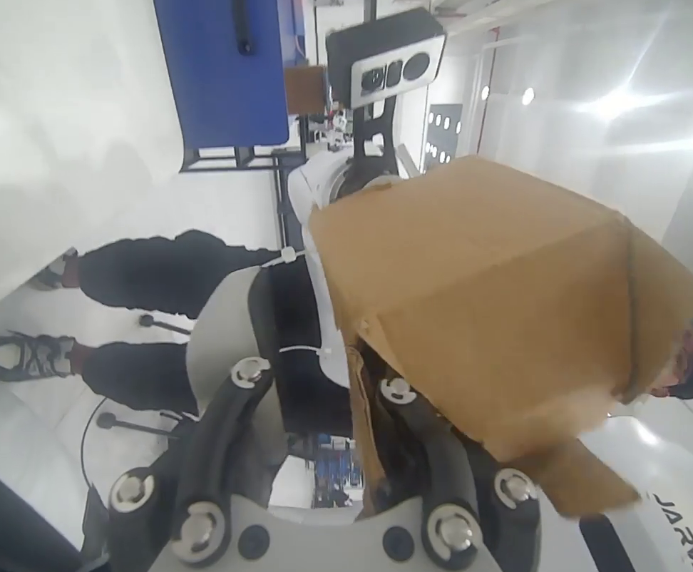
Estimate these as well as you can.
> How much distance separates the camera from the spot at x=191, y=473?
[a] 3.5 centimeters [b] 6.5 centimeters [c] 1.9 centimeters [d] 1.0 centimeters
[b] 6.5 centimeters
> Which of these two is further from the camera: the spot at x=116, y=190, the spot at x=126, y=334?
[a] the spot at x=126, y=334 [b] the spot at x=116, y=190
[a] the spot at x=126, y=334
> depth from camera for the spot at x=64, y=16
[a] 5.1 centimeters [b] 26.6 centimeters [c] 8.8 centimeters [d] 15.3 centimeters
[b] 26.6 centimeters
